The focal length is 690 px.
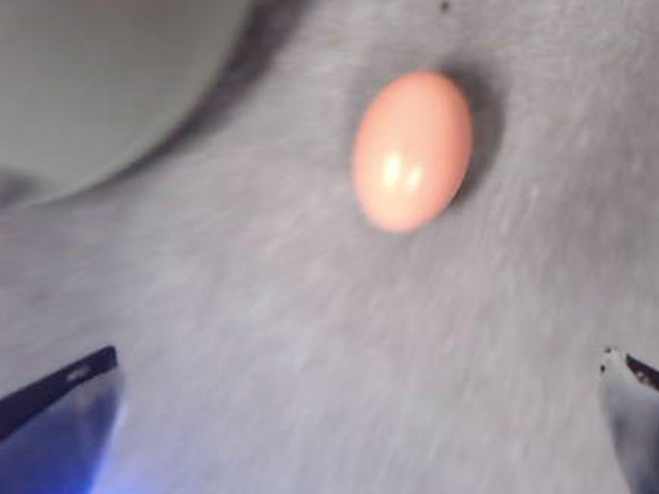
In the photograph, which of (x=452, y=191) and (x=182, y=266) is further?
(x=182, y=266)

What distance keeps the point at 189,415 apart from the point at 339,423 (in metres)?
0.069

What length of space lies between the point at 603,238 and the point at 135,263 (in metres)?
0.203

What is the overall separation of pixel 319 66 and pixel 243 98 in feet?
0.125

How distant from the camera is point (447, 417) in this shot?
266mm

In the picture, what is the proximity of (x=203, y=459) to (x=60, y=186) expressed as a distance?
0.424ft

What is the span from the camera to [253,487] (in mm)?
292

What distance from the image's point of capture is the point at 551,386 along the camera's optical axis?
25.3 centimetres

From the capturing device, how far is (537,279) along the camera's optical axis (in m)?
0.258

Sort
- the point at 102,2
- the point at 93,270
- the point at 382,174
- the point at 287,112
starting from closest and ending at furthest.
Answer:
1. the point at 102,2
2. the point at 382,174
3. the point at 287,112
4. the point at 93,270

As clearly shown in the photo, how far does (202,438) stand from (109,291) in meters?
0.081

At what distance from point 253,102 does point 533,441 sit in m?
0.182

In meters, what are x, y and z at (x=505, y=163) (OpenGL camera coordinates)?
(0.069, 0.033, -0.265)

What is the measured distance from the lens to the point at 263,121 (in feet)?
0.997

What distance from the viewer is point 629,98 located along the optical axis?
250 millimetres

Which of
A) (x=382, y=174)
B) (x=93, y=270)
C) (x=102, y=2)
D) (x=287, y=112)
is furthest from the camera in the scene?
(x=93, y=270)

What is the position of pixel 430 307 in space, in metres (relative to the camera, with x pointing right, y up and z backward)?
(0.040, -0.024, -0.272)

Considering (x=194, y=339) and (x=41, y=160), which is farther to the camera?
(x=194, y=339)

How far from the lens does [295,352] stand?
29.1 centimetres

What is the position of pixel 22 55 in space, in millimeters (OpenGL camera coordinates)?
(-92, 58, -211)

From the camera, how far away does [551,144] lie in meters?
0.259

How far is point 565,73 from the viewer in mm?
259

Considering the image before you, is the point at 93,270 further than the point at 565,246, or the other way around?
the point at 93,270
